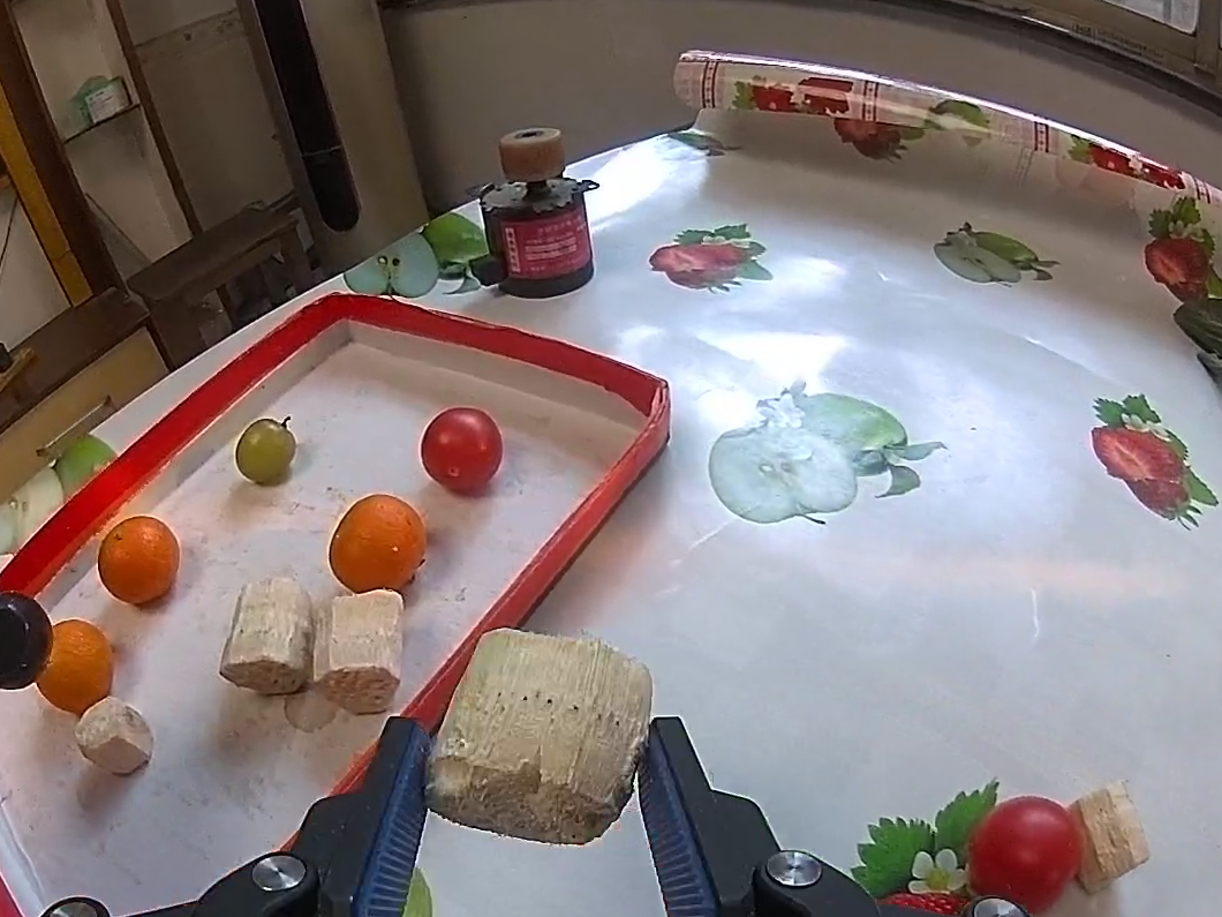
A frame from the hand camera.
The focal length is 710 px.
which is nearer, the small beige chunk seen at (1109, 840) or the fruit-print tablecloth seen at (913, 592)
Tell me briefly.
Closer: the small beige chunk
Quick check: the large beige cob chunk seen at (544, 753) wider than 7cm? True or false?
false
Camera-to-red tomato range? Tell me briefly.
Looks like 13.5cm.
